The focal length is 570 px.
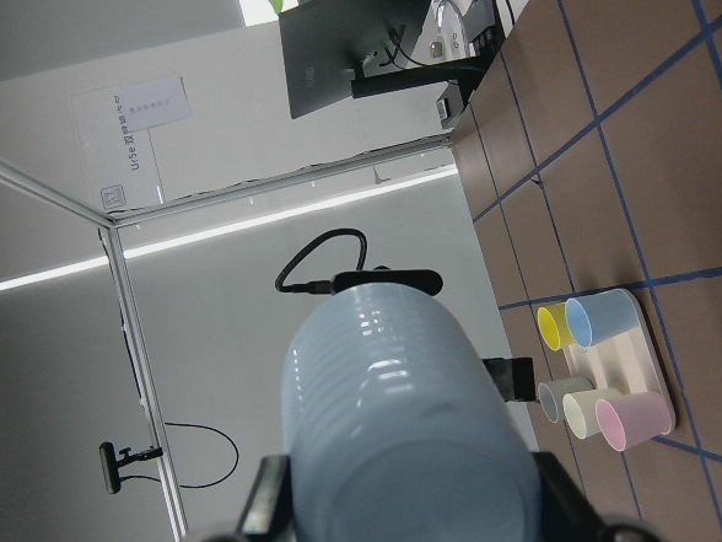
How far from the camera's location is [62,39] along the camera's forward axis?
2.723 m

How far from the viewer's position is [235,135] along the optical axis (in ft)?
8.888

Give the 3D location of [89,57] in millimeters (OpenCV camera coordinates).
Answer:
(-1289, -1013, 2721)

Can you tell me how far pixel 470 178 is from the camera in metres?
1.435

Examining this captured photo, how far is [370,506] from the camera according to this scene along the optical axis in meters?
0.127

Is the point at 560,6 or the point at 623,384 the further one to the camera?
the point at 623,384

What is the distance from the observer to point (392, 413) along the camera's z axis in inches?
5.04

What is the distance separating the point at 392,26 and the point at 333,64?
148 mm

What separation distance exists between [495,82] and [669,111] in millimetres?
513

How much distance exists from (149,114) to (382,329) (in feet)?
9.271

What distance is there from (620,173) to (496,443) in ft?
2.459

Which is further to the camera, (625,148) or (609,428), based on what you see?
(609,428)

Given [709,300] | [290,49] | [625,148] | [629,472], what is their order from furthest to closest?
[290,49]
[629,472]
[625,148]
[709,300]

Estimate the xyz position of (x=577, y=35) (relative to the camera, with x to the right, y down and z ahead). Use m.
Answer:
(0.302, -0.329, 0.797)

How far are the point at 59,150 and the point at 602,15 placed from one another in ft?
8.544

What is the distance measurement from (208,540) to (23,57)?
3216 mm

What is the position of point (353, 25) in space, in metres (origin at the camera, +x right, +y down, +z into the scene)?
(-0.016, -0.484, 1.130)

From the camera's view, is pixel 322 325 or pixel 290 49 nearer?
pixel 322 325

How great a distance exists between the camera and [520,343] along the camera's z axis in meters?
1.383

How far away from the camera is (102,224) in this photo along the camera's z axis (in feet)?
4.580

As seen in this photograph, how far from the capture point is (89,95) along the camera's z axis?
269.1cm

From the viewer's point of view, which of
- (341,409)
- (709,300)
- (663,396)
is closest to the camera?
(341,409)

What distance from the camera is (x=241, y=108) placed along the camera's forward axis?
8.924ft
